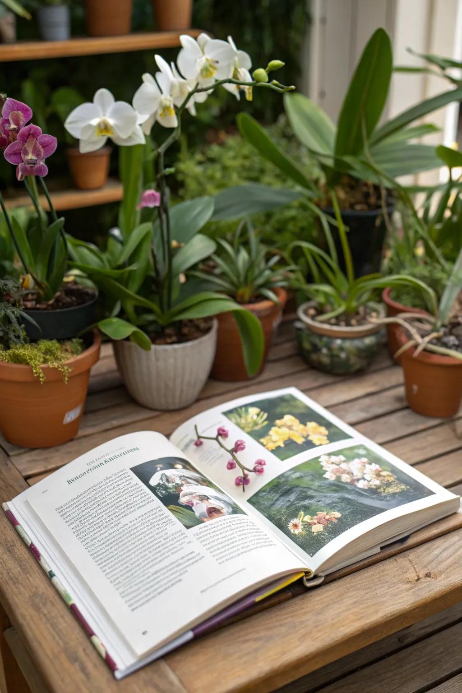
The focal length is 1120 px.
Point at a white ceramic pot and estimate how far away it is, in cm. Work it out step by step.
Position in the image: (166, 370)
Edges: (122, 378), (212, 362)
Size in pixels = sqrt((212 - 122)^2 + (378 - 362)^2) = 91 px
Physical size: about 11.9 cm
Depth = focal length * physical size / size in pixels = 1120 * 11.9 / 91 = 146.5 cm
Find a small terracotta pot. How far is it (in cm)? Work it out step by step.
Position in the image: (232, 338)
Edges: (214, 377), (283, 289)
Size in pixels = sqrt((283 - 214)^2 + (377 - 289)^2) = 112 px
Physical size: about 15.5 cm
Depth = focal length * physical size / size in pixels = 1120 * 15.5 / 112 = 155.0 cm
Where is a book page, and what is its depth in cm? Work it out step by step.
Position in the image: (154, 538)
Edges: (44, 479), (258, 585)
Size in pixels = sqrt((258 - 44)^2 + (585 - 479)^2) = 239 px
Physical size: about 25.2 cm
Depth = focal length * physical size / size in pixels = 1120 * 25.2 / 239 = 118.1 cm
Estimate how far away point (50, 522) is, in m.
1.222
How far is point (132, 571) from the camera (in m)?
1.145
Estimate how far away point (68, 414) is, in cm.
139.6
